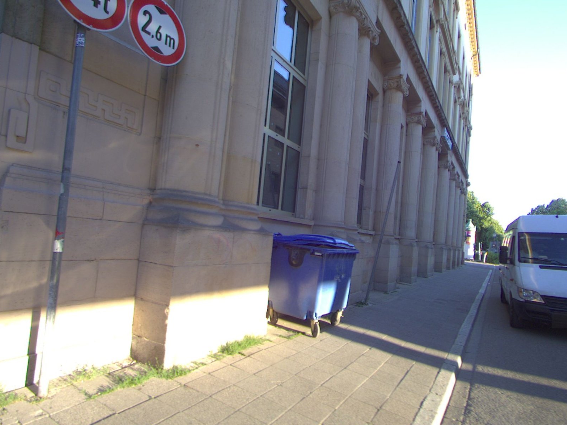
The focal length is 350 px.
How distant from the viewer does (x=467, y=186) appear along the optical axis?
30.4 meters

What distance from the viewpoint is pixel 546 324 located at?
6.22 metres

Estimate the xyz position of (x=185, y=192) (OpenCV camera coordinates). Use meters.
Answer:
(-0.98, -0.19, 3.61)

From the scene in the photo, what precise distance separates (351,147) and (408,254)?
626cm

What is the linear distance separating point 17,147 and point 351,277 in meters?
4.34

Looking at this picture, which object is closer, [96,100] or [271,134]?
[96,100]

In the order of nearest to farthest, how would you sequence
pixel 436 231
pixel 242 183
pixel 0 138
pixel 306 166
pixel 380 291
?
pixel 0 138, pixel 242 183, pixel 306 166, pixel 380 291, pixel 436 231

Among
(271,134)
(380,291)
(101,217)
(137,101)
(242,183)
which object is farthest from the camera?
(380,291)

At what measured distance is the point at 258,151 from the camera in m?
4.46

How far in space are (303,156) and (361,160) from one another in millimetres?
1518

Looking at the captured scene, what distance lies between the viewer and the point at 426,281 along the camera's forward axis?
14033 millimetres

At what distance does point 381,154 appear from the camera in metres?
10.0

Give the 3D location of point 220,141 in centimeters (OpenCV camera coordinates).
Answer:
(-67, -74, 387)

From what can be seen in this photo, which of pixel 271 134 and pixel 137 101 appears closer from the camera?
pixel 137 101

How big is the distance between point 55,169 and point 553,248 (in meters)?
10.6

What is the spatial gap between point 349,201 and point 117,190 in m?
4.88

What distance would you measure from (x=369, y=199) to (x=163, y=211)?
723cm

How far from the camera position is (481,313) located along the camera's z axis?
888cm

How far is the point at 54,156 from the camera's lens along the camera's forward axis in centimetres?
298

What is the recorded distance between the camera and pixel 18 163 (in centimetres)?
280

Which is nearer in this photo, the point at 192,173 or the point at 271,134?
the point at 192,173

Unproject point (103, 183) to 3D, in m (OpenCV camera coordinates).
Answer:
(-1.64, -0.26, 3.33)

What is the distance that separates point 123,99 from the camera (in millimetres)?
3501
